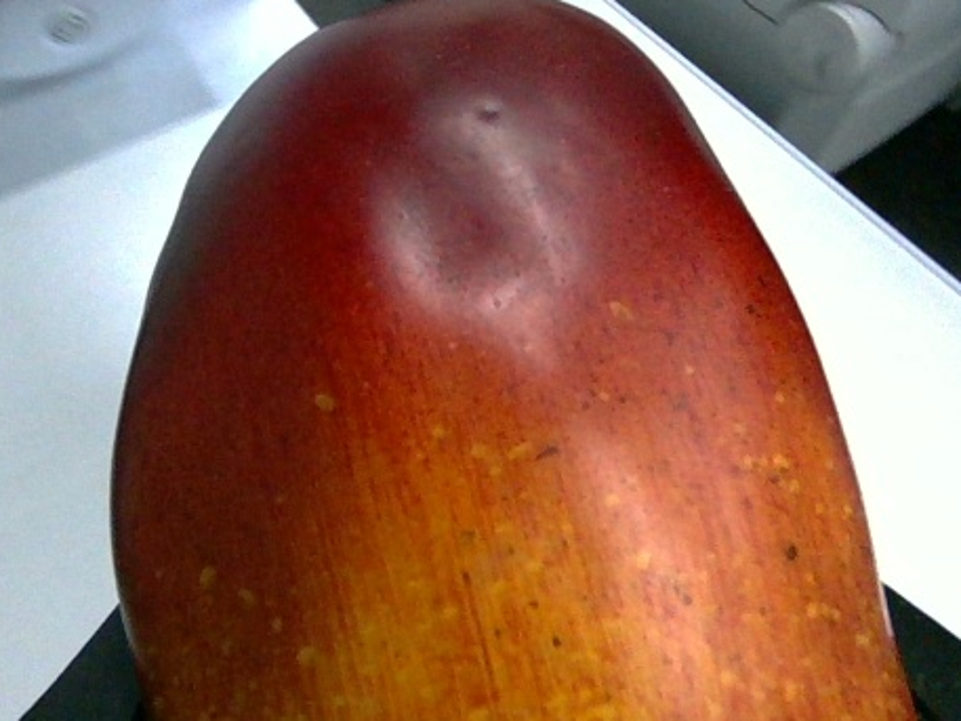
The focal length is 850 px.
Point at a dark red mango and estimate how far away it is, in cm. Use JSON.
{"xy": [501, 436], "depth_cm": 6.0}
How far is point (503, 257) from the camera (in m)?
0.064
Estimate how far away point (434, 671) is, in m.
0.057
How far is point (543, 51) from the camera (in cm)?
7.6
